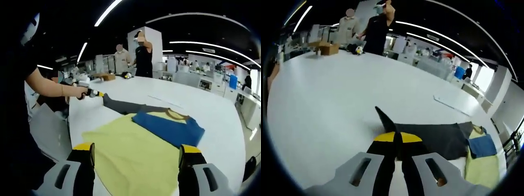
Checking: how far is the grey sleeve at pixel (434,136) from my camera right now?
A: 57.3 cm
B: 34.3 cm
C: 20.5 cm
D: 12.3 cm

C

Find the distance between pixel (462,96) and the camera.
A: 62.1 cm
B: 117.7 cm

A

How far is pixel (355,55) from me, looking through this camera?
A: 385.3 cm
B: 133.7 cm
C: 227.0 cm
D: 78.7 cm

D

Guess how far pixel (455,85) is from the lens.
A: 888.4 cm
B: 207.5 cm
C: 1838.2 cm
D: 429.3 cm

B

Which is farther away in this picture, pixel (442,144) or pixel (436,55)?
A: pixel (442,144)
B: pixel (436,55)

B

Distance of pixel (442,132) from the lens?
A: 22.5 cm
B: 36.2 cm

A

